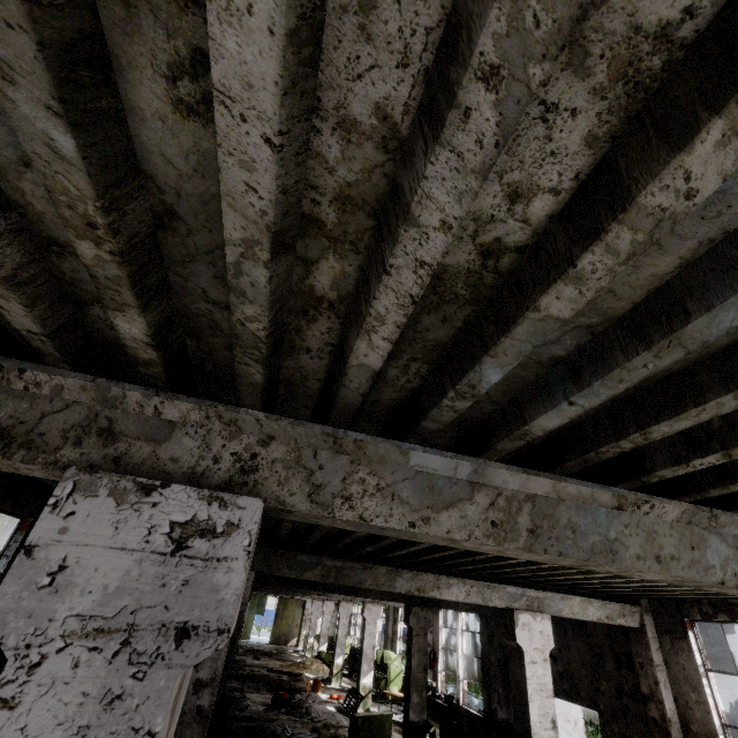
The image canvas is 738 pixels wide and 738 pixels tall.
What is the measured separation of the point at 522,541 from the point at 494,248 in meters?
1.63

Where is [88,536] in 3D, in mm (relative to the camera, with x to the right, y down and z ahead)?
(-1113, 665, 1463)

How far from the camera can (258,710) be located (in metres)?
14.0

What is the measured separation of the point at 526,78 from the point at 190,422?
1.80 metres

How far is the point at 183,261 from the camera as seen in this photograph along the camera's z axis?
151 cm

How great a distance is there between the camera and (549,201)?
1.13 meters

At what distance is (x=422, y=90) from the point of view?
3.05 ft

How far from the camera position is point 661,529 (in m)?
2.23

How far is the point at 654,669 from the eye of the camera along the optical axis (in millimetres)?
7613

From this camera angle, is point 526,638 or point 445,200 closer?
point 445,200

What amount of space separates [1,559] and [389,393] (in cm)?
671

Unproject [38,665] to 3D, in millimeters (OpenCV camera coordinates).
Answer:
(-1120, 1007, 1251)

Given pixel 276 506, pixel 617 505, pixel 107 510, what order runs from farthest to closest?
pixel 617 505, pixel 276 506, pixel 107 510

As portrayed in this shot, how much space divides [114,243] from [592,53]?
146 cm

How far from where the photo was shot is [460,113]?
32.2 inches

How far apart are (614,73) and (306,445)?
5.72 ft

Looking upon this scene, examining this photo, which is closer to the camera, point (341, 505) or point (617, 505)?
point (341, 505)

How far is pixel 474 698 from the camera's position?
74.3ft

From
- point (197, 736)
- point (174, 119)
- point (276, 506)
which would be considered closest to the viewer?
point (174, 119)

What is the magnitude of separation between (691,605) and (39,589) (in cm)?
1061

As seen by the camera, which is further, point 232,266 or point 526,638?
point 526,638

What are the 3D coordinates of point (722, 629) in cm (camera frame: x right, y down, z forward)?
(1431, 1053, 1494)

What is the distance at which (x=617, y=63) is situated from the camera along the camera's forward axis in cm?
85
